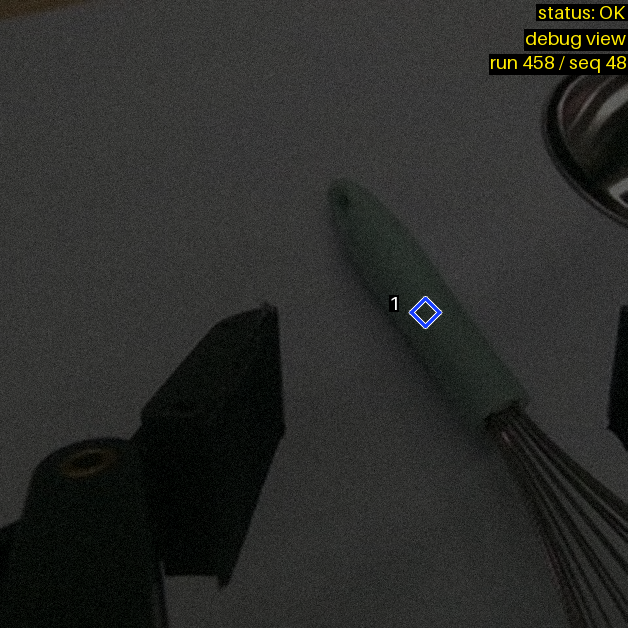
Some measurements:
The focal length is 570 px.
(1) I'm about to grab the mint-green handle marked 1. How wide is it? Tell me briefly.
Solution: About 24 mm across.
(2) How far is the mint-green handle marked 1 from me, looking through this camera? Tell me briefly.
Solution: 200 mm.
